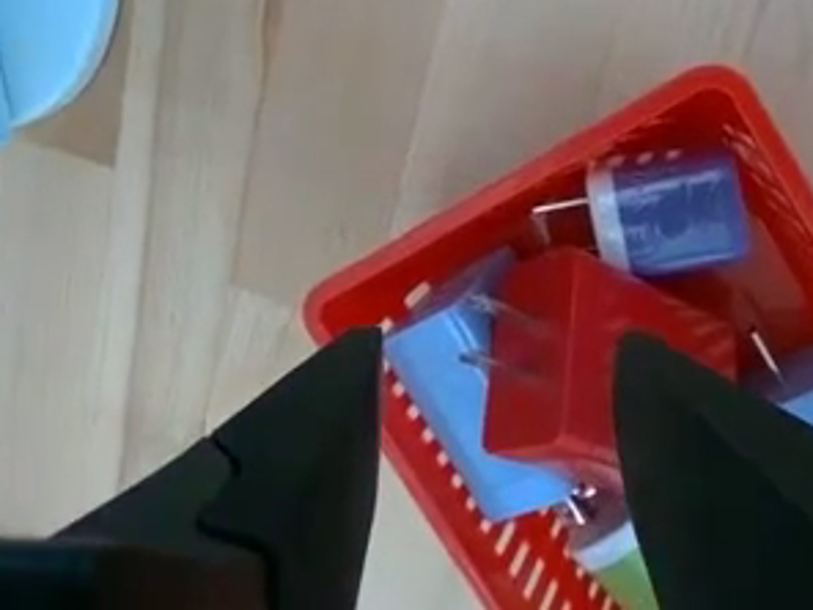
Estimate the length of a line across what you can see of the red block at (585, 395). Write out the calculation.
Physical size ≈ 4.7 cm
Edges: (552, 463), (641, 283)
Size in the image = √((641 − 552)² + (463 − 283)²) = 201 px
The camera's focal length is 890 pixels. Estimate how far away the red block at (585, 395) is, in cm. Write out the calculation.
Depth = focal length × physical size / size in the image = 890 × 4.7 / 201 = 20.8 cm
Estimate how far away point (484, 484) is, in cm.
21.9
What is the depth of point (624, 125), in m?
0.181
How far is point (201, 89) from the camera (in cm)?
27.1
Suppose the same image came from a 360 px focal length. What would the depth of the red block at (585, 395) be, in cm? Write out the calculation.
Depth = focal length × physical size / size in the image = 360 × 4.7 / 201 = 8.4 cm
